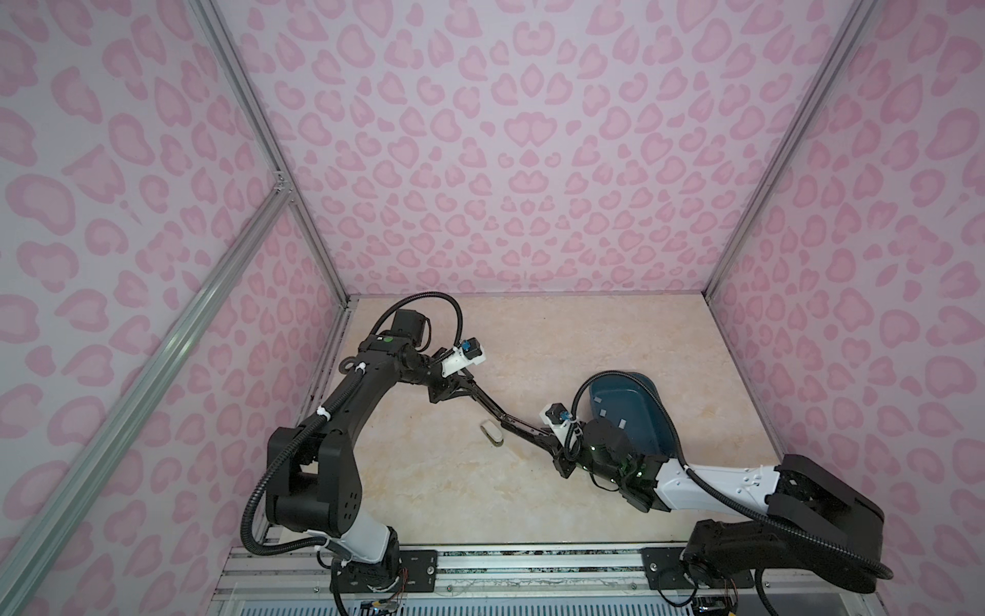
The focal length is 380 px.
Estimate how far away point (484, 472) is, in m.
0.878
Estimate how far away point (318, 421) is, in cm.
46.6
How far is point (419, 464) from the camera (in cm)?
88.9
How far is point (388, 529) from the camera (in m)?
0.658
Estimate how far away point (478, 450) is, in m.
0.911
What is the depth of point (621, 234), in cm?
110.5
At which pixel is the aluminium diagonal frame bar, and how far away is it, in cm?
(254, 229), 81.7 cm
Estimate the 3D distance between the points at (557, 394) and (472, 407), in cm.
22.6
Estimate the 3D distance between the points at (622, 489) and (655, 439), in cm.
31.1
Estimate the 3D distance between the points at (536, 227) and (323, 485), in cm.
84.6
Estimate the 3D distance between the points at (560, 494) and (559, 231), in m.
0.688
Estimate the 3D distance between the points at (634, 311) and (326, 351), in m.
0.952
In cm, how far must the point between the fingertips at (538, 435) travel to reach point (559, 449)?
9.5
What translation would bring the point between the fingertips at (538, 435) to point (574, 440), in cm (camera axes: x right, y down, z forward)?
6.4, -1.2, -8.1
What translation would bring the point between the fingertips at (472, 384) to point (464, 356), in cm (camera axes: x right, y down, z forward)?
-0.5, -7.0, -10.9
